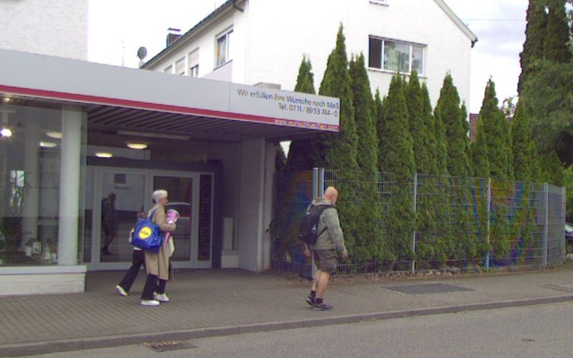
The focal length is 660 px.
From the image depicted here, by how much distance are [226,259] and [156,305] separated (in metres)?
6.00

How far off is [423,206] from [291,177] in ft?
9.77

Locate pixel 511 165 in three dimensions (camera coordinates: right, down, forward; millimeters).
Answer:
(5688, -324, 16738)

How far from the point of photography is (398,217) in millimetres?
13840

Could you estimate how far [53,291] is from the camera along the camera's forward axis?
986 cm

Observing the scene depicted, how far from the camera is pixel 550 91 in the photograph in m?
20.2

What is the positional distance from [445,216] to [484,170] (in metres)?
1.86

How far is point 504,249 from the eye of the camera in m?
16.7

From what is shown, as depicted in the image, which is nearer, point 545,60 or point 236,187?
point 236,187

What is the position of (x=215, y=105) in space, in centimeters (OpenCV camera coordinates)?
(-118, -118, 1117)

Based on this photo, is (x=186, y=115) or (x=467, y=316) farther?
(x=186, y=115)

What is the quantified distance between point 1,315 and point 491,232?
37.2 ft

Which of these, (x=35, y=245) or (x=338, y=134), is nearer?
(x=35, y=245)

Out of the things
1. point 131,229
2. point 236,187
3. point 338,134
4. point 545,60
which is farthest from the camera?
point 545,60

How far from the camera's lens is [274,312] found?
355 inches

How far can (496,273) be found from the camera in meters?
14.1

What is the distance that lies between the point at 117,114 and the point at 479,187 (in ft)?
27.8

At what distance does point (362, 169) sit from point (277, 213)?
7.01ft

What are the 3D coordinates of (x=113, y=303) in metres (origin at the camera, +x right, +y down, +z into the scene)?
(-2.43, 1.68, 9.22)

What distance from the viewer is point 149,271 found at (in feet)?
31.3

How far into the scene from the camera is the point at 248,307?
30.5 ft

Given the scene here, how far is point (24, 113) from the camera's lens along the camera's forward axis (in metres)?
13.0

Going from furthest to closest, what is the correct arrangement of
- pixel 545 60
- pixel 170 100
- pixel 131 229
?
pixel 545 60 > pixel 170 100 > pixel 131 229
